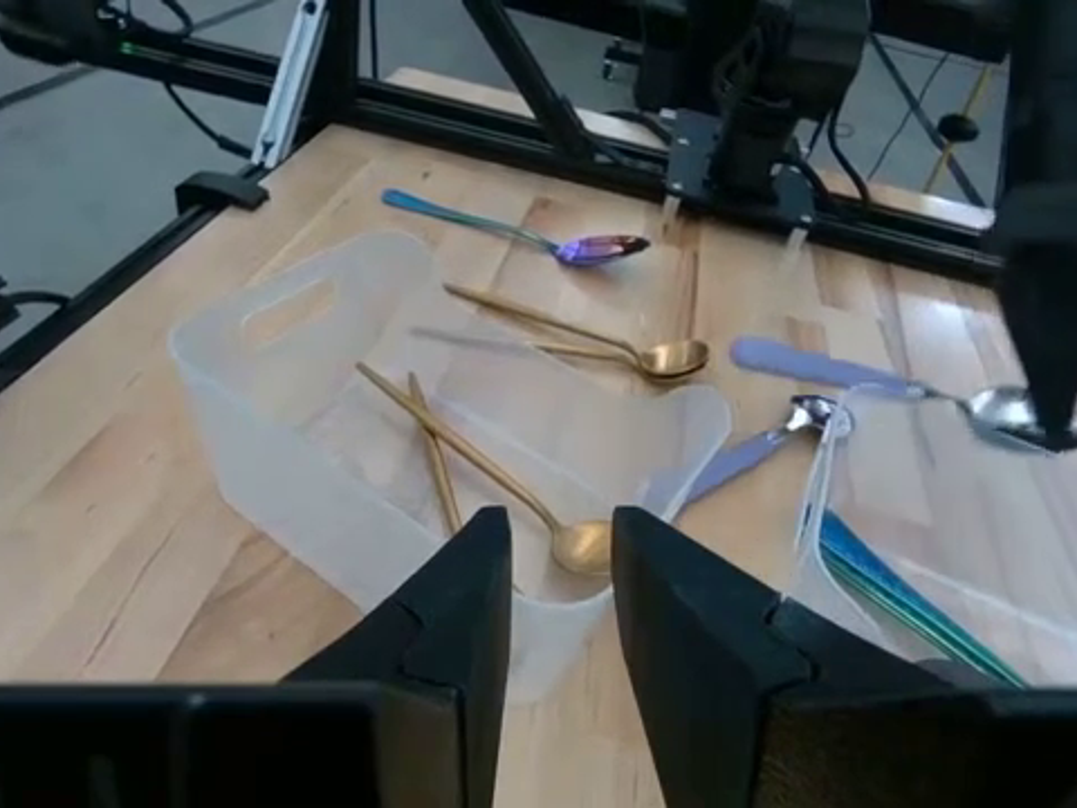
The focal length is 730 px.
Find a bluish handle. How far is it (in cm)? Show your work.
Location: (763, 355)
Endpoints: (731, 349), (920, 386)
Span in the image = sqrt((920 - 731)^2 + (386 - 349)^2) = 193 px
True span ≈ 13.5 cm
Depth = focal length * true span / span in the image = 730 * 13.5 / 193 = 51.1 cm
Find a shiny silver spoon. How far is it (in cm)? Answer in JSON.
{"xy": [588, 250], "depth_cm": 53.6}
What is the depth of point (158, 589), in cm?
28.7
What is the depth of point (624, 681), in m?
0.291
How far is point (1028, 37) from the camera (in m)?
0.299
